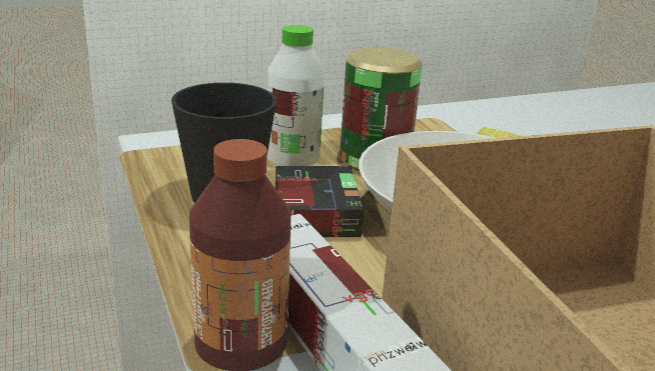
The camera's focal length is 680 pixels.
> how far away is the spot at 580,306 from the camera in this shot
I need it in inches. Round it.
19 inches.
> how far the bottle at pixel 297,99 from the box at pixel 323,198
I need it in inches. Round it.
5 inches.
> From the camera, how far is the spot at 580,361 (inches)? Round it.
11 inches.
> How far does the box at pixel 323,198 lie from the point of view of this shot (inches)? Round it.
22 inches.
> Depth reading at the bottle at pixel 297,99 (inches)? Round it.
25 inches.
